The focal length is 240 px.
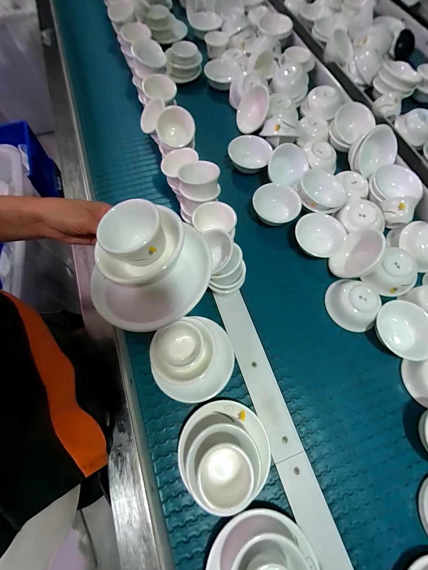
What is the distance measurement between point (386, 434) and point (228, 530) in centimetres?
30.8

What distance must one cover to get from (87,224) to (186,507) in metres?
0.45

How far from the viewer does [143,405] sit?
42.8 cm

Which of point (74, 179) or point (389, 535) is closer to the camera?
point (389, 535)

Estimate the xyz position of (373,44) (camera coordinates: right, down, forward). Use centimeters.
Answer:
(49.6, -74.6, 74.5)

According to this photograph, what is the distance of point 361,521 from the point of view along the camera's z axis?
1.248 ft

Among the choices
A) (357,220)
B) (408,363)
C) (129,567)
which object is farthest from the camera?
(357,220)

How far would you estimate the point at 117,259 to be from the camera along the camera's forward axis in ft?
1.02

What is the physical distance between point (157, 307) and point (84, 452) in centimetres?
15.4

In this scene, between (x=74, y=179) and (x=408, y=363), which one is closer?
(x=408, y=363)

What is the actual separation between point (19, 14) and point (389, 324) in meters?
2.17

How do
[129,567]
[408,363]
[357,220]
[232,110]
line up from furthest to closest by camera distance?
1. [232,110]
2. [357,220]
3. [408,363]
4. [129,567]

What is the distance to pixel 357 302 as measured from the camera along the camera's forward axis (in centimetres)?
47.3

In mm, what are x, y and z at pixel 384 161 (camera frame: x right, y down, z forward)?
(430, -313, 607)

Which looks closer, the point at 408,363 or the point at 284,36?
the point at 408,363

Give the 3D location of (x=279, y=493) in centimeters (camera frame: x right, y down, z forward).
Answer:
(10.7, 34.0, 39.2)

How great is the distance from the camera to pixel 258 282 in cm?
51.5

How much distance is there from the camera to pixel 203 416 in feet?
1.35

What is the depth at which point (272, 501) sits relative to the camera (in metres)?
0.39

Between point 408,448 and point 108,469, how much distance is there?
500 millimetres

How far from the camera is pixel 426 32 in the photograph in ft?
2.68

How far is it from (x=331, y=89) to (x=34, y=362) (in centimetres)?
91.3

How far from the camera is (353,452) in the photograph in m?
0.41
